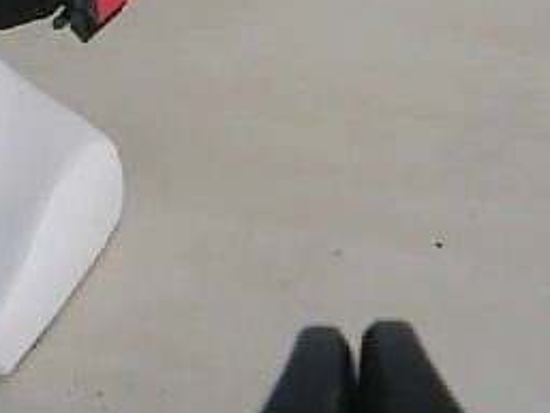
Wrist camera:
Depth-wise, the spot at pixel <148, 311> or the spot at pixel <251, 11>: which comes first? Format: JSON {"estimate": "spot at pixel <148, 311>"}
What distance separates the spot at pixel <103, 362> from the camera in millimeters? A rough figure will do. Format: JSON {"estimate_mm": 481}
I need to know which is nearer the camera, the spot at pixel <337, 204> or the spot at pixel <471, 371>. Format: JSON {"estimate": "spot at pixel <471, 371>"}
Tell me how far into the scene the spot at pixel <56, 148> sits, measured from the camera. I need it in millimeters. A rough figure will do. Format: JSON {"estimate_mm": 485}
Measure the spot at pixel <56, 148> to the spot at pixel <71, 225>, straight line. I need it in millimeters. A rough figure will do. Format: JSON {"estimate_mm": 36}
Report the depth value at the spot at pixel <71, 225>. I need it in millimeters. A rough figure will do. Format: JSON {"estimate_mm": 490}
